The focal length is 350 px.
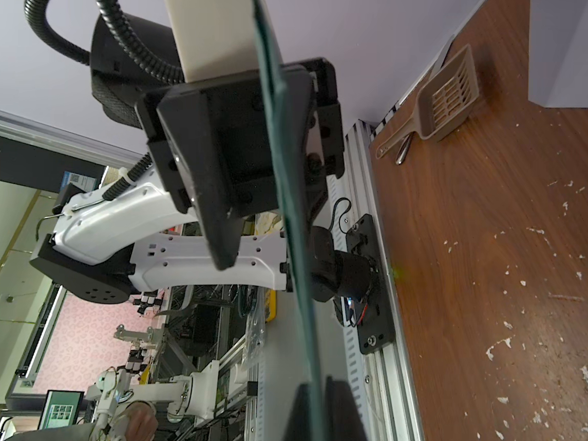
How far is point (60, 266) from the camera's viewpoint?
365 millimetres

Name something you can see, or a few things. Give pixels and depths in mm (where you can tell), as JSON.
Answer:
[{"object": "envelope", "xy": [290, 196]}, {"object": "scoop", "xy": [441, 103], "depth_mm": 492}]

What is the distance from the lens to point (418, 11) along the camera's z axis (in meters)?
0.50

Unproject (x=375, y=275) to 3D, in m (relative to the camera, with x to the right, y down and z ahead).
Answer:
(0.125, 0.077, 0.524)

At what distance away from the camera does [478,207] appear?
39.4 cm

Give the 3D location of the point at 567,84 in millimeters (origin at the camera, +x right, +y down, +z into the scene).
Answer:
(278, -129, 336)

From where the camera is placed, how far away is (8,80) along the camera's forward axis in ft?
1.83

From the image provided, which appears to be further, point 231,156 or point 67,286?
point 67,286

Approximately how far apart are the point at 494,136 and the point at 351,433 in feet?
1.39

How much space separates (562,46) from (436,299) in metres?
0.29

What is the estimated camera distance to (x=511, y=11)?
1.411ft

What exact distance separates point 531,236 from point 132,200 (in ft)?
1.27

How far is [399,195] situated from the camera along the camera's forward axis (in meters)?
0.53

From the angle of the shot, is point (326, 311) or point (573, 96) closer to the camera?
point (573, 96)

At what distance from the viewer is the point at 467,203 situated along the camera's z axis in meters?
0.41

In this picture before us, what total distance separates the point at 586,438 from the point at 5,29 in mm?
788

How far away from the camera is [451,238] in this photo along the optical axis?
0.42 m

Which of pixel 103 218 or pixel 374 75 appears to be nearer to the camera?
pixel 103 218
